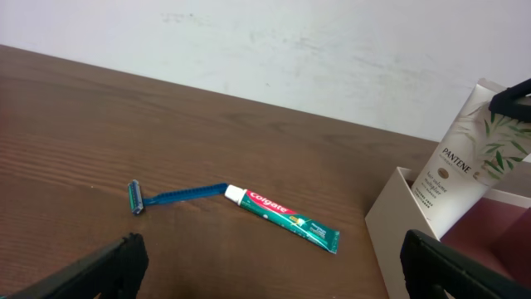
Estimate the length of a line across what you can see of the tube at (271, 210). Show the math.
Physical size ≈ 14.5 cm
Opposite edges: (227, 188), (337, 243)
Size in pixels = √((337 - 227)² + (243 - 188)²) = 123 px
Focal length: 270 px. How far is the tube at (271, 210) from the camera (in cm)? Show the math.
Distance = focal length × physical size / size in pixels = 270 × 14.5 / 123 = 31.8 cm
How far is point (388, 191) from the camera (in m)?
0.325
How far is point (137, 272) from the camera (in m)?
0.090
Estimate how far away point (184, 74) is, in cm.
58.5
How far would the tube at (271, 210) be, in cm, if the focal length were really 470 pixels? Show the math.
Distance = focal length × physical size / size in pixels = 470 × 14.5 / 123 = 55.4 cm
